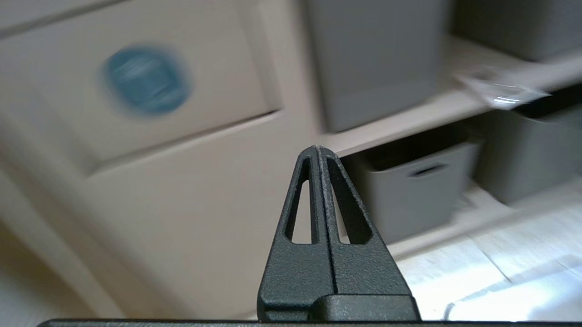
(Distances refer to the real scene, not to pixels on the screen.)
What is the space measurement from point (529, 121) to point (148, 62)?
0.74 m

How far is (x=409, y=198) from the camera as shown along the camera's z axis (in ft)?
2.29

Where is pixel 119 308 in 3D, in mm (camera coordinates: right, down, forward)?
(-340, 279, 575)

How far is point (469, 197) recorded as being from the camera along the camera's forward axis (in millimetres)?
860

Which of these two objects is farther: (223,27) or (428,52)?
(428,52)

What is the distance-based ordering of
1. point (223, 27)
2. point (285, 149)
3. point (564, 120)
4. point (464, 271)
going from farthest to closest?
point (464, 271) > point (564, 120) > point (285, 149) > point (223, 27)

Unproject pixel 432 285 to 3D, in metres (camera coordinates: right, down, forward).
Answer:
(0.359, 0.302, 0.744)

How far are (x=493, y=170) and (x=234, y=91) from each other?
74.3cm

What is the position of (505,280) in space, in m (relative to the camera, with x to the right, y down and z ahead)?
(0.523, 0.277, 0.708)

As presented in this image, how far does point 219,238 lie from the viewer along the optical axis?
22.83 inches

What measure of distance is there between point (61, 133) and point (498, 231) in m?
1.00

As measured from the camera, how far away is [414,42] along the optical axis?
0.48m

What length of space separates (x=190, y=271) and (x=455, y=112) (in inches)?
24.26

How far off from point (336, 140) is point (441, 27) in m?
0.25

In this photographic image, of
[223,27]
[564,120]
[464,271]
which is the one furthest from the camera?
[464,271]

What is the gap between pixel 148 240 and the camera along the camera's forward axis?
21.23 inches

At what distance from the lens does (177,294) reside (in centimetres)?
66.4

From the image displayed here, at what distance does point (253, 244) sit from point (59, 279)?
0.34 m

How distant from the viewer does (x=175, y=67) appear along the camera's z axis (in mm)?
379

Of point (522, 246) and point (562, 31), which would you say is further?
point (522, 246)

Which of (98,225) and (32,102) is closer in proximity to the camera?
(32,102)

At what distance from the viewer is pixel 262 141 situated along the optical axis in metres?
0.47

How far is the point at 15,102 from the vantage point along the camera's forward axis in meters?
0.35
